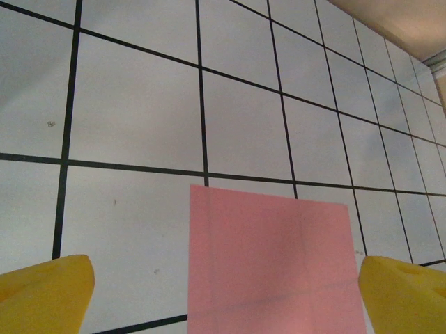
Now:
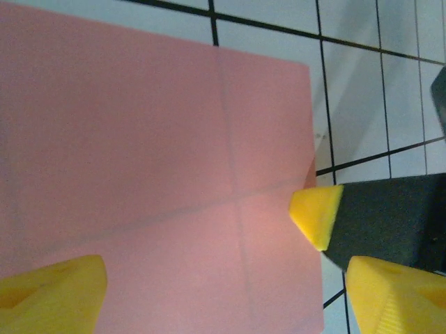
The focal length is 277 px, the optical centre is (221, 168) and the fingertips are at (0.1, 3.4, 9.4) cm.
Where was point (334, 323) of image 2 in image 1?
out of view
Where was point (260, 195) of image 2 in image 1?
[323, 292]
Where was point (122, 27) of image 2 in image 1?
[249, 193]
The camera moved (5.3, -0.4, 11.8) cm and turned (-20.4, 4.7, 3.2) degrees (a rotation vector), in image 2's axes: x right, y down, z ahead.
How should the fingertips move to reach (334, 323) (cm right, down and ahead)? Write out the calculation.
In image 1: out of view, so can't triangulate
Estimated depth: about 21.5 cm
Right of the camera: about 8.9 cm
Down from the camera: about 12.2 cm
From the fingertips = (right, down, depth) - fingertips = (8.9, 12.2, 21.5) - (0.1, 3.4, 9.4) = (8.8, 8.8, 12.1) cm
Between the fingers? no
